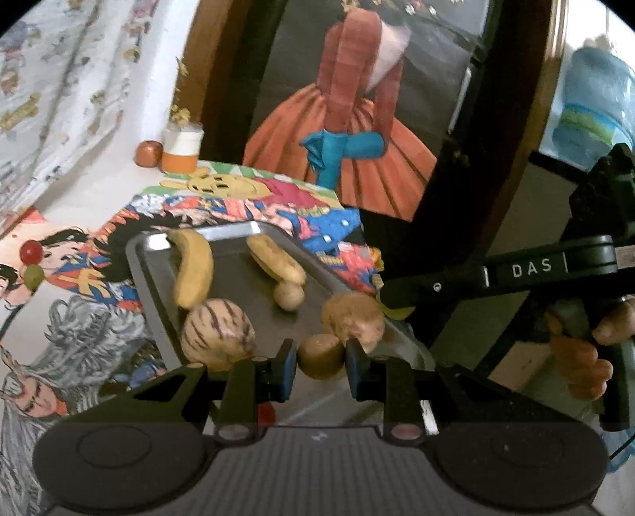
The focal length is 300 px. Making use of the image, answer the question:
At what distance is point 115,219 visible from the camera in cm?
32.3

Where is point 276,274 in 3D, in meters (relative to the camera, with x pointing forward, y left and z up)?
(0.293, 0.044, 0.000)

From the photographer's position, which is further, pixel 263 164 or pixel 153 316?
pixel 263 164

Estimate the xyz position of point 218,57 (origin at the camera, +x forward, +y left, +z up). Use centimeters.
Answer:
(50.6, 23.2, 49.5)

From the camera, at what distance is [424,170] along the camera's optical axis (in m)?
0.879

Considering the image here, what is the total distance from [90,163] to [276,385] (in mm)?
534

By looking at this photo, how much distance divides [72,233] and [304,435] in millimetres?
382

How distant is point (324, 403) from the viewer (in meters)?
0.195

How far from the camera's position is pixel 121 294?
22.1 centimetres

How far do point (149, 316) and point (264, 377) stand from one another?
151 mm

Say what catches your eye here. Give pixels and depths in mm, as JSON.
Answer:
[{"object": "brown round fruit", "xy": [320, 356], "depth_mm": 141}]

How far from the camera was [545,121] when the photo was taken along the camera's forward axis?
1.853ft

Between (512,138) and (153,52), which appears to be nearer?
(153,52)

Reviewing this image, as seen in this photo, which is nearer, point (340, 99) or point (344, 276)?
point (344, 276)

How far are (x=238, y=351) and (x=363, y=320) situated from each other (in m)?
0.096

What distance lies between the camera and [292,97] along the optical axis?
73.0 cm

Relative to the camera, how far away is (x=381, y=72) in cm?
69.9

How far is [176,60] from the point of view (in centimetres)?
46.8
